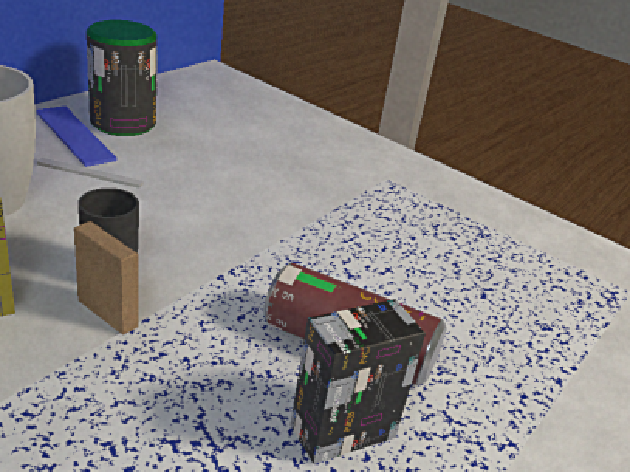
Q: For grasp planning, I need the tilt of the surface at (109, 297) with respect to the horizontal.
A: 90°
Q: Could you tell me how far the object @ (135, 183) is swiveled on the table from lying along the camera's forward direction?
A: 83°
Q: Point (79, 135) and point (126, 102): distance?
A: 6.2cm
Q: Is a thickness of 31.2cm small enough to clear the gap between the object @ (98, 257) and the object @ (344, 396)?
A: Nope
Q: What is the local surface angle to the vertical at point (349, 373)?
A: 0°
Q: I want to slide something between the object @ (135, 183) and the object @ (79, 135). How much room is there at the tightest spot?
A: 0.7cm
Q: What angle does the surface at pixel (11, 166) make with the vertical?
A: 8°
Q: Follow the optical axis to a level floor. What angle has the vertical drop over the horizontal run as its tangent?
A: 32°
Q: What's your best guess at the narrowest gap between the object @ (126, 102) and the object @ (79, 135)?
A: 0.8cm
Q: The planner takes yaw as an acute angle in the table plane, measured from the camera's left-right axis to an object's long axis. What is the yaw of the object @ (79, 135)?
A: 53°
